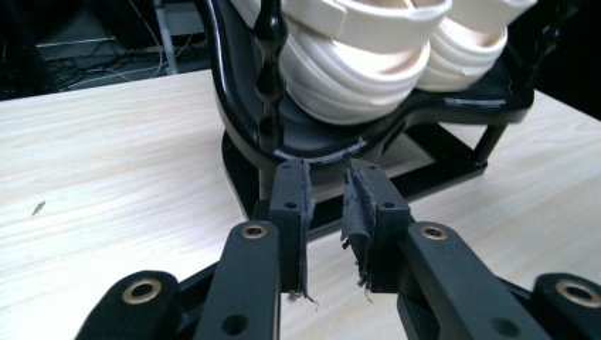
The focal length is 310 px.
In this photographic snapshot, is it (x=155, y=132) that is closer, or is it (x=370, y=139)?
(x=370, y=139)

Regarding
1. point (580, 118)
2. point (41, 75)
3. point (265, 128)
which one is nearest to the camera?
point (265, 128)

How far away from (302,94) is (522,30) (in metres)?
0.22

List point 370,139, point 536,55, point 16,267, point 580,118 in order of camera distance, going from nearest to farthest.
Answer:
point 370,139 → point 16,267 → point 536,55 → point 580,118

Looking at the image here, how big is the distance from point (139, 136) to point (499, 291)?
38.0 centimetres

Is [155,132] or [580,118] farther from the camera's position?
[580,118]

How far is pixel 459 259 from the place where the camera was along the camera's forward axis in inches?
2.44

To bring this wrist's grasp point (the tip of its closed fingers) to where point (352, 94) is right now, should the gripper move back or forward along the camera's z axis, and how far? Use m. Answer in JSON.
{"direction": "forward", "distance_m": 0.067}

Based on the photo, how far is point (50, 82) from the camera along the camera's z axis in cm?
127.0

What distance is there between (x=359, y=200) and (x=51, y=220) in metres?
0.29

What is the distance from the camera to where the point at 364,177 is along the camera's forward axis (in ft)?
0.31

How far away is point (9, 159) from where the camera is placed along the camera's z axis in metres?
0.32

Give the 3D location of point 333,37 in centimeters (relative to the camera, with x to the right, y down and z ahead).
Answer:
(1.8, -7.2, 16.6)

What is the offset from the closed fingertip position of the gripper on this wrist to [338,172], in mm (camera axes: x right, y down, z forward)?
(14, -6, 79)

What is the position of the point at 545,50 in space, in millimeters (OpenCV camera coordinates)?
(204, -100, 255)

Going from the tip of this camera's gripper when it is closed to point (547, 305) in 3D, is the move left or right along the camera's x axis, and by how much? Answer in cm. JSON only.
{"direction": "right", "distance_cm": 3.4}

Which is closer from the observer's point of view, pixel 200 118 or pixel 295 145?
pixel 295 145

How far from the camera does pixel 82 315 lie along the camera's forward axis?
21.2 cm

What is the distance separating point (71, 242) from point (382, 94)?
26.8 cm

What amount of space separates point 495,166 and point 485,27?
8.10 inches

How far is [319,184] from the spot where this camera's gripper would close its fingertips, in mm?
82

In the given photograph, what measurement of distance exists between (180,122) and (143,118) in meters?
0.05

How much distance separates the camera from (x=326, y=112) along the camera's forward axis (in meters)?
0.20

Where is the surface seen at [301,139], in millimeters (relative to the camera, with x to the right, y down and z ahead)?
(0, -19, 193)

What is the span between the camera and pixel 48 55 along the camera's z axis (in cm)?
173.1

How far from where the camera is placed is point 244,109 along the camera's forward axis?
0.629 ft

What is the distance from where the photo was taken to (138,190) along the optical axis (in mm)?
297
